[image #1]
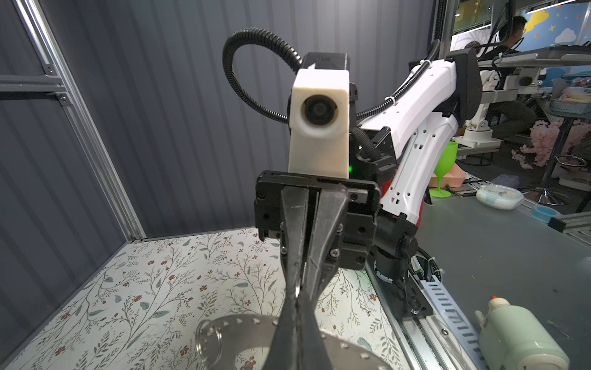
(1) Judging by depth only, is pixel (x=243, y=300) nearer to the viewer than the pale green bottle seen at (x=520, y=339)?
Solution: no
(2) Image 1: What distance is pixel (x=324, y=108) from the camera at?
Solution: 12.9 cm.
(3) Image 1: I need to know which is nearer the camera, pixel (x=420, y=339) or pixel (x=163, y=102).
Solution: Going with pixel (x=420, y=339).
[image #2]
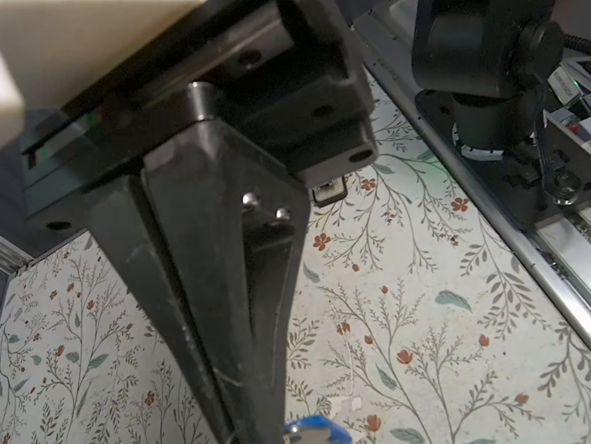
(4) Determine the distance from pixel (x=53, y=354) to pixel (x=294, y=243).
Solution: Just about 54.3 cm.
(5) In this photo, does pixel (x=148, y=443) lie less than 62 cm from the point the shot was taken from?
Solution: yes
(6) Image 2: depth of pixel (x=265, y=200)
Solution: Looks like 11.8 cm.
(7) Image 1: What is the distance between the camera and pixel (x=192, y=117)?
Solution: 60.9 cm from the camera.
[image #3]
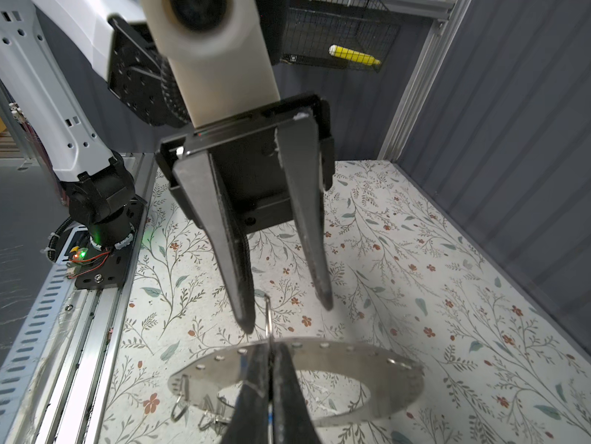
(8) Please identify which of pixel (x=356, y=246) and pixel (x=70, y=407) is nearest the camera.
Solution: The closer one is pixel (x=70, y=407).
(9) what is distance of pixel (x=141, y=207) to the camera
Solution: About 49.6 cm from the camera.
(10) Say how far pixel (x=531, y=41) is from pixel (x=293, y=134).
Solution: 66.1 cm
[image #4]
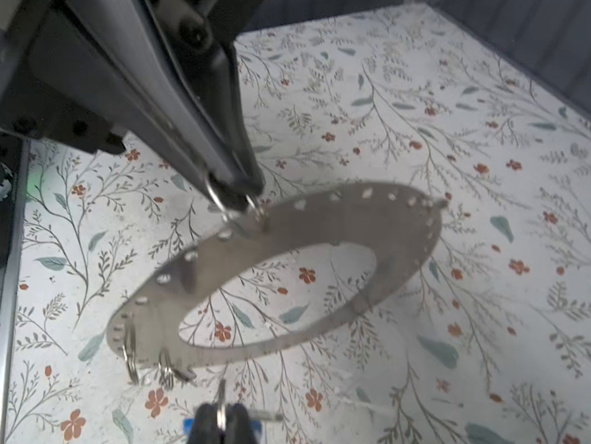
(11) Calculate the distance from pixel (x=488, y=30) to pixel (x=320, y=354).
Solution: About 63.9 cm, straight-line.
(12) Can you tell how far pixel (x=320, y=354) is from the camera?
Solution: 33.0 cm from the camera.
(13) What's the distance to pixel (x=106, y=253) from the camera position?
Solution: Approximately 35.7 cm.
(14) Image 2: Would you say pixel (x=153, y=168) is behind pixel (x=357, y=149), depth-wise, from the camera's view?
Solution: no
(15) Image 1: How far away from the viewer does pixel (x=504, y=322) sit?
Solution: 27.7 cm, roughly.
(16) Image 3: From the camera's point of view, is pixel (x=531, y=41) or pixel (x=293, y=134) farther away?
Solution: Pixel (x=531, y=41) is further away.
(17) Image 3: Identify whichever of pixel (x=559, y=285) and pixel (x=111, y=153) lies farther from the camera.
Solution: Pixel (x=559, y=285) is deeper.
